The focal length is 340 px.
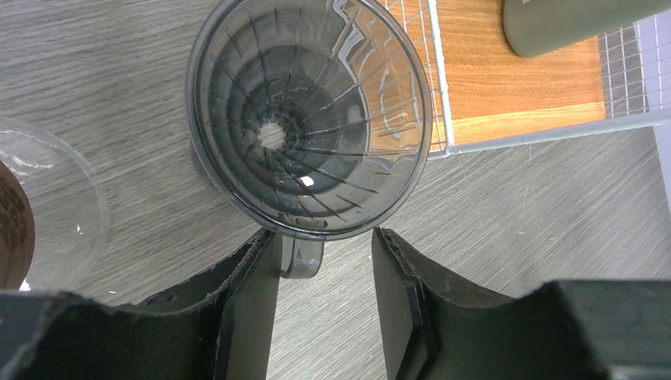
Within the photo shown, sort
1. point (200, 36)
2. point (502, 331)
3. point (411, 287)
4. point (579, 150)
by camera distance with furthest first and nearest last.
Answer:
1. point (579, 150)
2. point (200, 36)
3. point (411, 287)
4. point (502, 331)

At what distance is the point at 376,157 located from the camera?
0.159 m

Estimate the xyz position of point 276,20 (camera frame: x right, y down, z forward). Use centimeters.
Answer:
(-2.4, -7.0, 14.0)

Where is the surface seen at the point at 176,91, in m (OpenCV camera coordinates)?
(-0.086, -0.054, 0.185)

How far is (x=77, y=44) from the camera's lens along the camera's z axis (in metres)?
0.165

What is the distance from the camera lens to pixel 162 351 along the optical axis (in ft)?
0.163

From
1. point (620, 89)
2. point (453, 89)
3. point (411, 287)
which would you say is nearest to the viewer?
point (411, 287)

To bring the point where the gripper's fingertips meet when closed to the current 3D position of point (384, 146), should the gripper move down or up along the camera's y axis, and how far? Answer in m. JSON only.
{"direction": "up", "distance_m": 0.039}

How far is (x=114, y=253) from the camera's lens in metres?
0.173

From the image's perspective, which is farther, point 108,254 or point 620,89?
point 620,89

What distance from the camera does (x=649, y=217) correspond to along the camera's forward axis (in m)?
0.425

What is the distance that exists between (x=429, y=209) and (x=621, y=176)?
293 millimetres

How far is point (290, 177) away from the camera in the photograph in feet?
0.531

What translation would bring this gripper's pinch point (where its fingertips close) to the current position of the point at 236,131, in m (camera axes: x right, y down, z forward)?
(-0.043, -0.046, 0.009)

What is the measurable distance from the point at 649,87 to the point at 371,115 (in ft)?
1.517

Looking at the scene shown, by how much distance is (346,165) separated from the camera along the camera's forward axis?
0.163 m

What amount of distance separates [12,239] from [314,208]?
0.095 m

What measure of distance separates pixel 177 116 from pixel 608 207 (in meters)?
0.443

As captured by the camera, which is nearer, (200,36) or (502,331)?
(502,331)

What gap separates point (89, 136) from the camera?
0.551 feet

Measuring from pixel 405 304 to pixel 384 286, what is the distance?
0.099ft

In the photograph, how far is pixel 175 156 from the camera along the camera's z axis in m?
0.185

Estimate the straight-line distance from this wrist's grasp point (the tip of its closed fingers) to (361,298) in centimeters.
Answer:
10.8

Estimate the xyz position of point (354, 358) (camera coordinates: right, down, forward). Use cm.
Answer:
(1.3, 11.7, 23.7)

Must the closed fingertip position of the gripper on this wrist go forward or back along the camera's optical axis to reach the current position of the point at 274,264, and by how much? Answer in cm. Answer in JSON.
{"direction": "back", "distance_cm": 2.1}

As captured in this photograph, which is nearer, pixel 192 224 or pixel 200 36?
pixel 200 36
